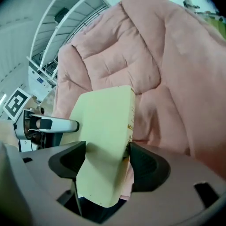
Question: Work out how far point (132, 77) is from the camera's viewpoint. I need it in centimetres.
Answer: ~26.2 cm

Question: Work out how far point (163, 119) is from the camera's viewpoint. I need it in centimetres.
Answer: ~17.5 cm

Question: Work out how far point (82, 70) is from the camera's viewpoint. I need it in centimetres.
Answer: ~32.5 cm

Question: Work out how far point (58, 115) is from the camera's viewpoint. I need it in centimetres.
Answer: ~24.2 cm

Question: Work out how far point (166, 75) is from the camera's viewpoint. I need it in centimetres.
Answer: ~16.7 cm

